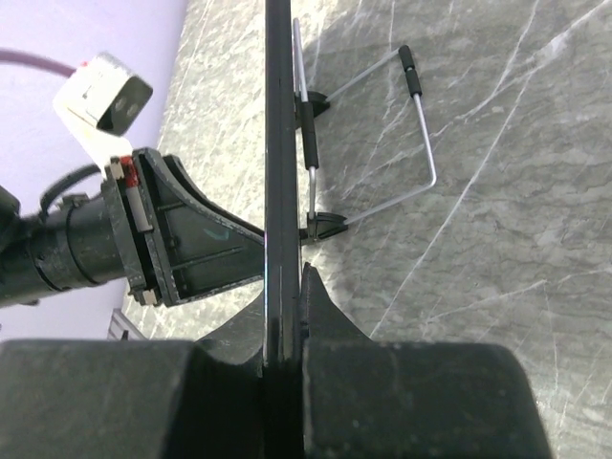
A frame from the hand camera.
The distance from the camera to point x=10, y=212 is 22 cm.
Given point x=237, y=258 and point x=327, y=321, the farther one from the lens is point x=237, y=258.
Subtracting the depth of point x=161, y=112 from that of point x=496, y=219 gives -54 cm.
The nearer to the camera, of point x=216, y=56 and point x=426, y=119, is point x=426, y=119.
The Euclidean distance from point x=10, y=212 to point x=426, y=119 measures 32 cm.
